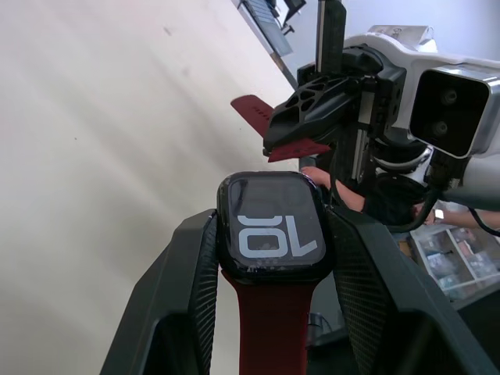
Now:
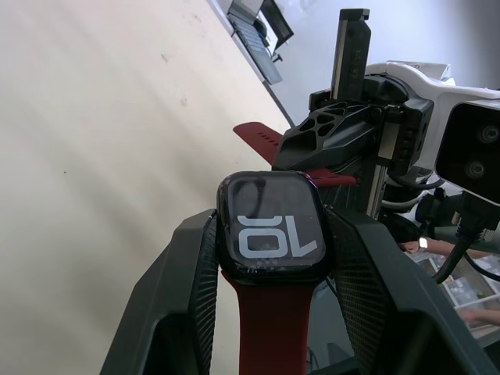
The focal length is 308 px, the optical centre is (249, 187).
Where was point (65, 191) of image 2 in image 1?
[81, 154]
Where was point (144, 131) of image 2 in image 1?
[151, 101]
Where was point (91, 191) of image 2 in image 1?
[105, 156]
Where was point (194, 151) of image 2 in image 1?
[200, 120]
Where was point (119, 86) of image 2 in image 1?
[126, 59]
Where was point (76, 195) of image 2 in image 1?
[92, 159]
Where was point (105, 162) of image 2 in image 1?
[115, 129]
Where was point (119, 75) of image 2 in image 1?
[125, 48]
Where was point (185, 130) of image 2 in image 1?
[191, 100]
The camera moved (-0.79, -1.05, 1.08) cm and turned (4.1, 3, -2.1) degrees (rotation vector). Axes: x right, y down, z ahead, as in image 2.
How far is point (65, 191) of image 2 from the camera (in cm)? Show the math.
Match in image 1: (81, 154)
Lens distortion: small
With the camera's turn undone = (81, 154) rotated by (-4.1, -3, 2.1) degrees = (61, 169)
Disparity in y = 169 − 191 = -22 px
Pixels from centre = 169 − 187 = -18 px
Depth = (focal length × move down − pixels from centre × move ahead) / disparity = (308 × (-1.05) − (-18) × 1.08) / (-22) = (-323.4 − (-19.44)) / (-22) = -303.96 / (-22) = 13.8 cm
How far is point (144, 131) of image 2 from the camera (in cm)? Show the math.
Match in image 1: (151, 101)
Lens distortion: small
With the camera's turn undone = (151, 101) rotated by (-4.1, -3, 2.1) degrees = (138, 119)
Disparity in y = 119 − 131 = -12 px
Pixels from centre = 119 − 187 = -68 px
Depth = (focal length × move down − pixels from centre × move ahead) / disparity = (308 × (-1.05) − (-68) × 1.08) / (-12) = (-323.4 − (-73.44)) / (-12) = -249.96 / (-12) = 20.8 cm
